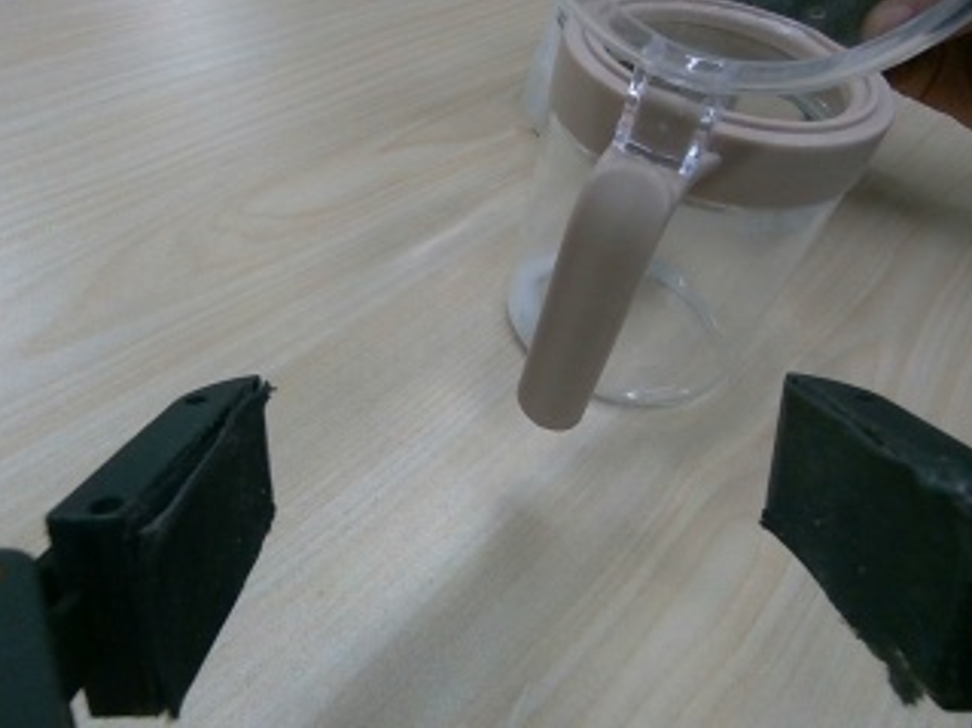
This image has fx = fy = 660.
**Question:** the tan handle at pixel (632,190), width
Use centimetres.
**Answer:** 1.6 centimetres

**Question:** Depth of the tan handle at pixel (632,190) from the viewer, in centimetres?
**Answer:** 12.4 centimetres

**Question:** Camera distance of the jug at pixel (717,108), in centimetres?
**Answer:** 11.9 centimetres

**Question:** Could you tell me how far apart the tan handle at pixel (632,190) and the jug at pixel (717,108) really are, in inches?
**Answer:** 0.8 inches

